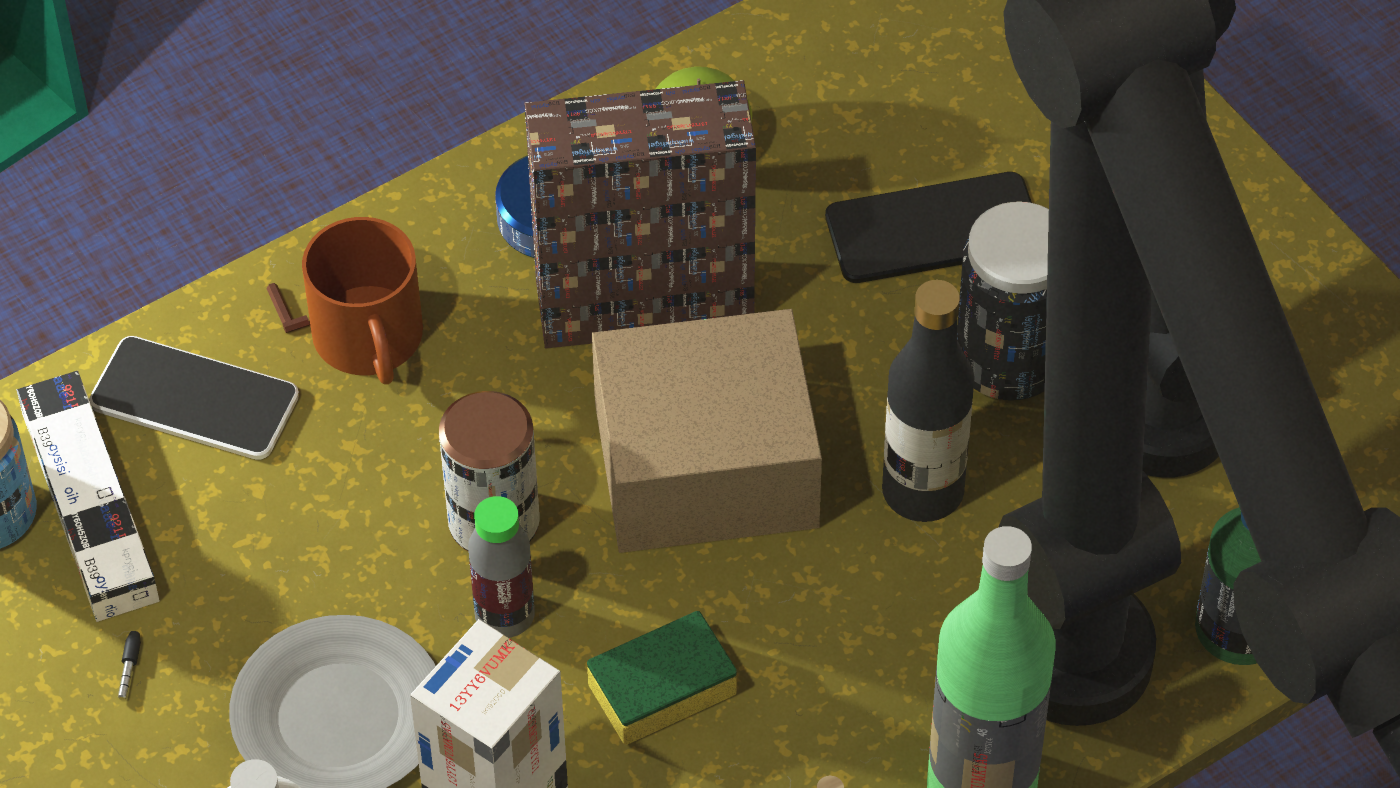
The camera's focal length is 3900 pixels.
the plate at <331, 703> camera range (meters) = 2.73
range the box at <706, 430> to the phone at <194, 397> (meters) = 0.40
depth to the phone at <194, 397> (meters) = 2.88
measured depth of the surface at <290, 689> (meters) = 2.74
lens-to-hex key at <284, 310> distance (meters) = 2.92
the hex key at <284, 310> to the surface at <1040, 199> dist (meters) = 0.58
